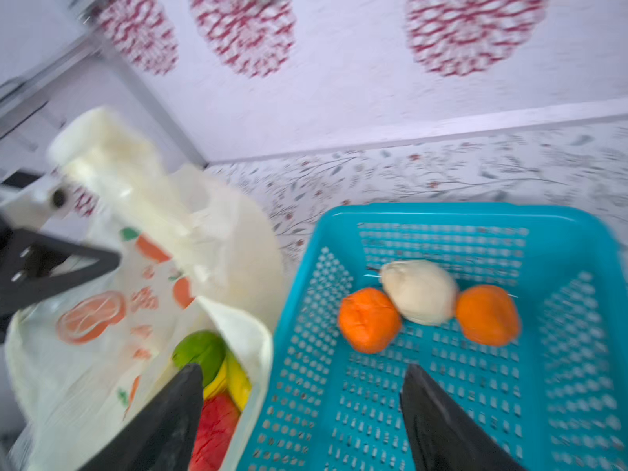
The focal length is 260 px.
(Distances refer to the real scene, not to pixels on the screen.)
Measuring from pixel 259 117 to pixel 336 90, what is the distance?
0.214 m

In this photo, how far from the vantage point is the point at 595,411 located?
190mm

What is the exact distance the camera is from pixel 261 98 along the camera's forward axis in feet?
1.949

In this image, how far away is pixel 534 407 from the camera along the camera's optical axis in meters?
0.250

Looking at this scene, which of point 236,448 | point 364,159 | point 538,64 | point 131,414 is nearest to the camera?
point 236,448

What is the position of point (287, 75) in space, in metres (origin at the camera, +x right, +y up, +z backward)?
(-0.055, 0.308, -0.530)

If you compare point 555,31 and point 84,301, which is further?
point 555,31

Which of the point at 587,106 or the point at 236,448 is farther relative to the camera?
the point at 587,106

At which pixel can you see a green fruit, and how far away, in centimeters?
(200, 348), 36.0 centimeters

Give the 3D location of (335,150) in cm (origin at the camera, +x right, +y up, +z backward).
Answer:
(4.7, 17.9, -59.0)

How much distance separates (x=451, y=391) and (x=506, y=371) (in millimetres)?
57

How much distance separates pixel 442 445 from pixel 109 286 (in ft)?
0.942

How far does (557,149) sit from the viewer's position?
0.388 metres

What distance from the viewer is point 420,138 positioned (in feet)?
1.738

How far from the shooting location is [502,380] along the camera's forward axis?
0.885 feet

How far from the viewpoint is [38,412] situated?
180 millimetres

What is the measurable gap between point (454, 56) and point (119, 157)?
49.0 cm

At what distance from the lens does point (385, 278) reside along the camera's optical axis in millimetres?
313
